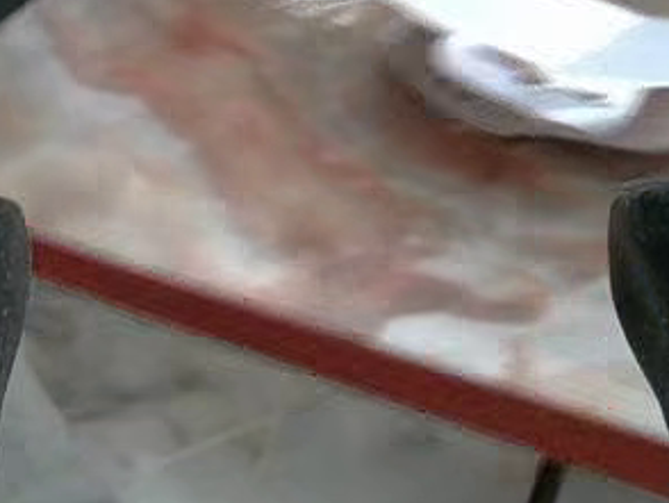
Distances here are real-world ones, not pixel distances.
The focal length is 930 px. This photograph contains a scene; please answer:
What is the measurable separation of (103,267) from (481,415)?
0.319 ft

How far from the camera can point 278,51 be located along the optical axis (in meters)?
0.299

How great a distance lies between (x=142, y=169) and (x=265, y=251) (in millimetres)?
47

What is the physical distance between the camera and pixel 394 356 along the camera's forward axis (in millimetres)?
213

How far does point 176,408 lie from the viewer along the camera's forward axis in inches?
42.27

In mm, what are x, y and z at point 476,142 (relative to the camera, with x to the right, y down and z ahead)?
(41, -32, 269)

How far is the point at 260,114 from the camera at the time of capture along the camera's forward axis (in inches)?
10.77

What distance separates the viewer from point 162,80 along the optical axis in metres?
0.285

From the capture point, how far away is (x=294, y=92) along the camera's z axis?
28.2 centimetres

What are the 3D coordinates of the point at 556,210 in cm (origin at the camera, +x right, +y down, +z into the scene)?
(5.7, -1.1, 24.8)

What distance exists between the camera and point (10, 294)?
9.4 centimetres

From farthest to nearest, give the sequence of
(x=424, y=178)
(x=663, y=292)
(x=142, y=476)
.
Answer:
1. (x=142, y=476)
2. (x=424, y=178)
3. (x=663, y=292)

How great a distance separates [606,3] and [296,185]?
0.146m

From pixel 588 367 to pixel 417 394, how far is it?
0.123 ft

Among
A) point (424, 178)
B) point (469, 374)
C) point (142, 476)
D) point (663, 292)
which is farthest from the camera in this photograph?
point (142, 476)

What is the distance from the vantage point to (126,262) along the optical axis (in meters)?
0.228

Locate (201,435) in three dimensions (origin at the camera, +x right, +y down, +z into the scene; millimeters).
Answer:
(-149, 203, 1048)

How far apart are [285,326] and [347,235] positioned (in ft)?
0.102

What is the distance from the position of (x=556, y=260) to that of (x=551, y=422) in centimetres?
4.4

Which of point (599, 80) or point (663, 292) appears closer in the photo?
point (663, 292)

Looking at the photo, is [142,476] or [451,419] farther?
[142,476]

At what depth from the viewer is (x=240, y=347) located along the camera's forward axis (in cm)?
22.9
